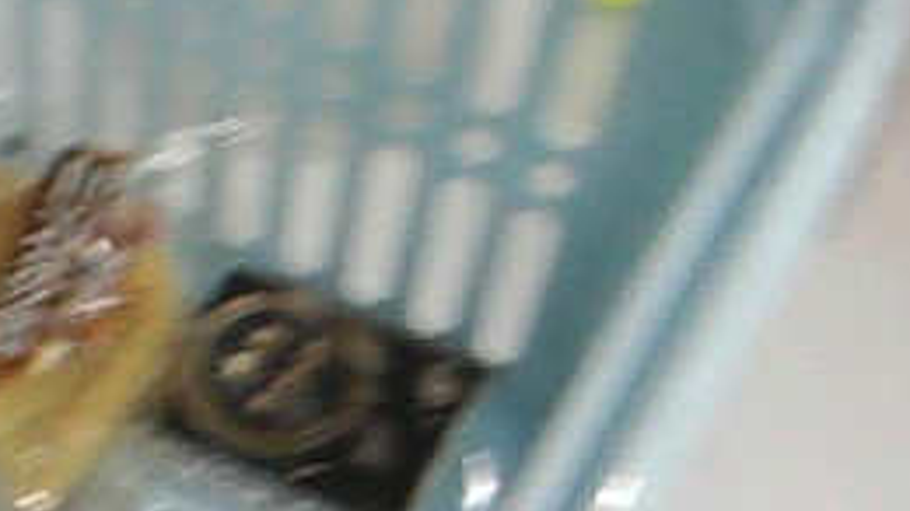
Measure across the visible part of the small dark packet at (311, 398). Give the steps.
True span ≈ 5.7 cm
Edge pixels: (257, 503), (358, 311)
Apparent span = √((358 - 257)² + (503 - 311)²) = 217 px
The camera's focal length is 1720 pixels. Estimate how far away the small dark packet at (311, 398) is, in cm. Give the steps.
Distance = focal length · true span / apparent span = 1720 · 5.7 / 217 = 45.2 cm
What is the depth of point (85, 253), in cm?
39.6
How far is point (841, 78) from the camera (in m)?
0.28
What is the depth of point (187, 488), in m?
0.43
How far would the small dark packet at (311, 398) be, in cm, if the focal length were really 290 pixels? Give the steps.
Distance = focal length · true span / apparent span = 290 · 5.7 / 217 = 7.6 cm
